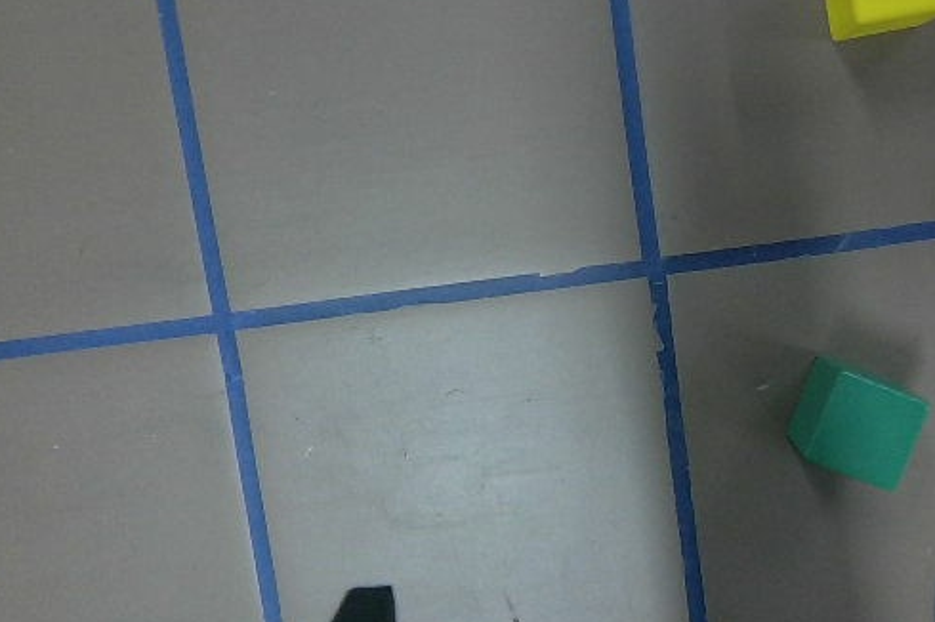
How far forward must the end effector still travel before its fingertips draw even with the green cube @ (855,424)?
11.3 in.
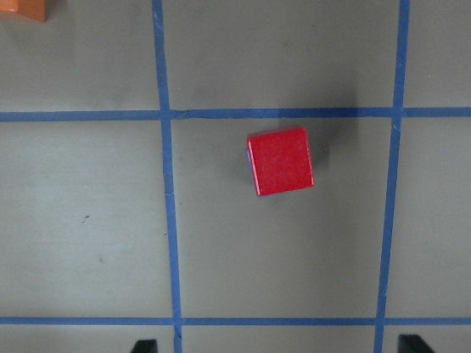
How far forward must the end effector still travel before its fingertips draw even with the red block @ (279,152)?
8.4 in.
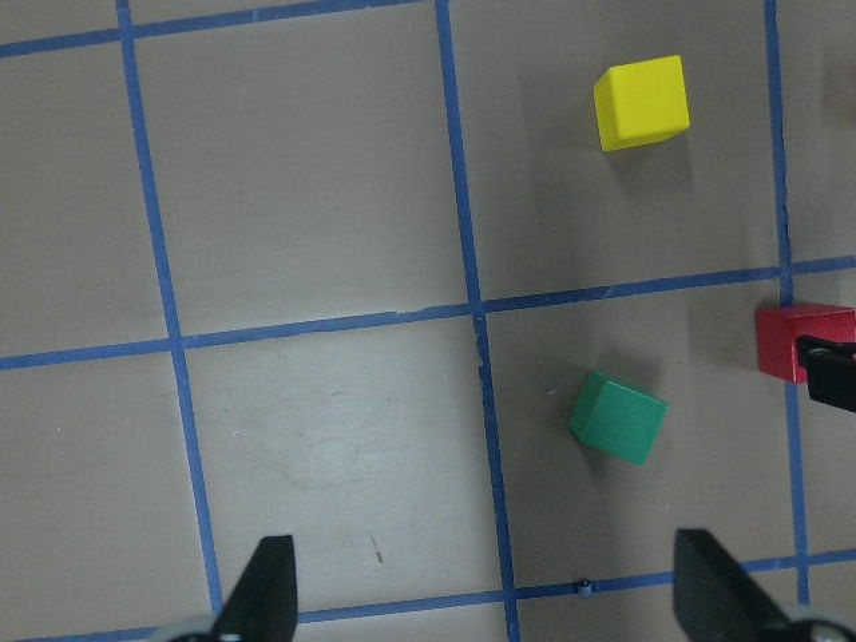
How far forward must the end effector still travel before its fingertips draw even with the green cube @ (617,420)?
11.4 in.
